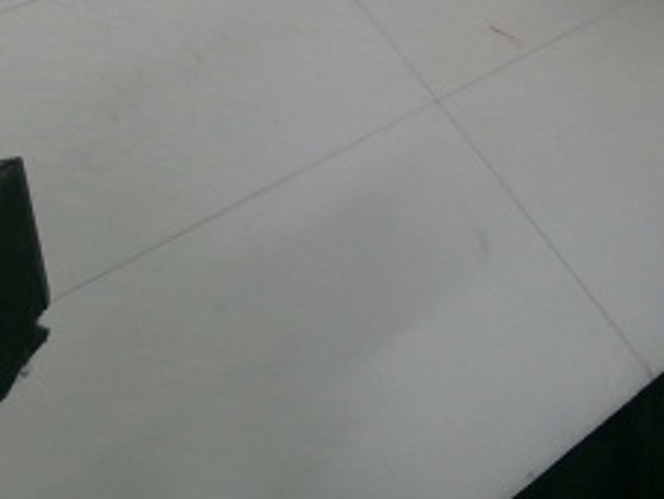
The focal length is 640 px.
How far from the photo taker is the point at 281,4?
0.218 m

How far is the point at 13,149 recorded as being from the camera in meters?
0.181

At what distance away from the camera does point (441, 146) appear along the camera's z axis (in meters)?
0.208

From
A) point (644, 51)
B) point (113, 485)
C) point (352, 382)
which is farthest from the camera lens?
point (644, 51)

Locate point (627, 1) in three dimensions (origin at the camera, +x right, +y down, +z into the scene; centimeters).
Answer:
(11.5, -9.6, 24.9)

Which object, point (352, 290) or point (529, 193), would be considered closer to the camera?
point (352, 290)

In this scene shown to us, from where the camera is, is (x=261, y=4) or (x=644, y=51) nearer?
(x=261, y=4)

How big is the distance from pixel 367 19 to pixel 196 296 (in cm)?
11.5

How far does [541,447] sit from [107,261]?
5.10 inches

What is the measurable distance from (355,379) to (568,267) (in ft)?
0.255

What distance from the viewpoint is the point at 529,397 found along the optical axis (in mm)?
182

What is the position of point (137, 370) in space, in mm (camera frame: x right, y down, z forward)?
(-50, 31, 165)

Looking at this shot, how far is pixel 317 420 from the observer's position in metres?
0.169

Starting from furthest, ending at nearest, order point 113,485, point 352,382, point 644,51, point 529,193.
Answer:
point 644,51 > point 529,193 > point 352,382 > point 113,485

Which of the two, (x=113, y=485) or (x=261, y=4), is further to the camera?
(x=261, y=4)

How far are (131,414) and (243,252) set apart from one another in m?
0.053

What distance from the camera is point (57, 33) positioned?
19.7 cm

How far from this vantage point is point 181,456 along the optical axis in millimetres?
159

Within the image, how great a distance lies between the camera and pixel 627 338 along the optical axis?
0.640 ft

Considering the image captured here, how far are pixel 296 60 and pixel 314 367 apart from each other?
0.332 ft

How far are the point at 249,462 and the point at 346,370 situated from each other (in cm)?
3.5

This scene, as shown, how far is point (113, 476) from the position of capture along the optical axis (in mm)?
154

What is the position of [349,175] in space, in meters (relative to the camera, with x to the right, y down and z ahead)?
(0.005, -0.023, 0.198)
